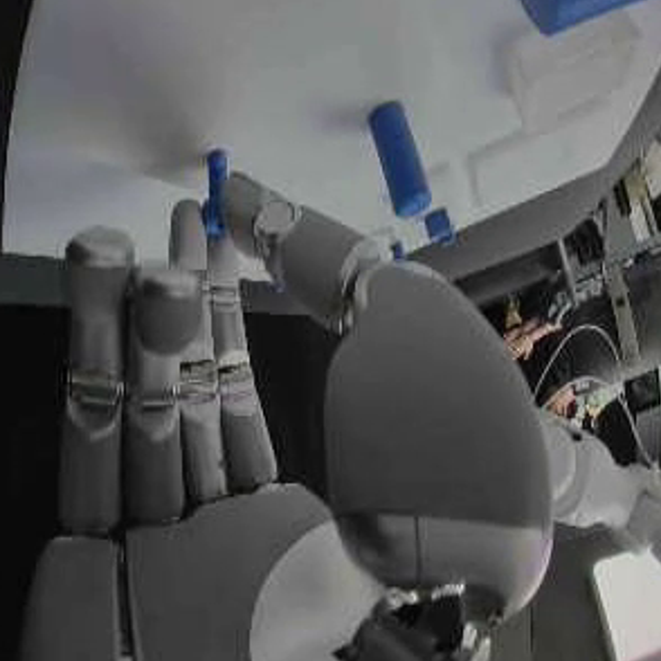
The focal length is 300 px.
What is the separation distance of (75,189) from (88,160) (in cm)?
2.2

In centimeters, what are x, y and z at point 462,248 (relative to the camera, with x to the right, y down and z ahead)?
(20.5, -9.8, 44.0)

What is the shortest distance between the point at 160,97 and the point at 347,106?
0.261 ft

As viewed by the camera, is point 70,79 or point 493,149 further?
point 493,149

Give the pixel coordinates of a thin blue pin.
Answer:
[216,194]

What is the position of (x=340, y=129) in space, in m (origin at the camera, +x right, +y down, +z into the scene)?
(0.007, -0.078, 0.135)

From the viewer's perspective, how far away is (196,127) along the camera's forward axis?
0.101 m

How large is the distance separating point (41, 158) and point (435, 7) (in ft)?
0.517

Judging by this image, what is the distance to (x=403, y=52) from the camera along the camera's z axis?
0.099m

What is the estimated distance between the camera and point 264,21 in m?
0.071

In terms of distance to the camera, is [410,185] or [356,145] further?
[356,145]

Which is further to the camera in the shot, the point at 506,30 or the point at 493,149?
the point at 493,149

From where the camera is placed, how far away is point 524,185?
0.251 metres

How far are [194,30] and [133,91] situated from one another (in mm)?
28

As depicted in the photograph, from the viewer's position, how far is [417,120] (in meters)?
0.141

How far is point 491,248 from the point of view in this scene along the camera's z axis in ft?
1.633

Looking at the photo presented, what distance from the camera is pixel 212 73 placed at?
0.082 meters

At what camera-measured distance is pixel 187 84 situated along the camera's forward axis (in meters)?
0.081
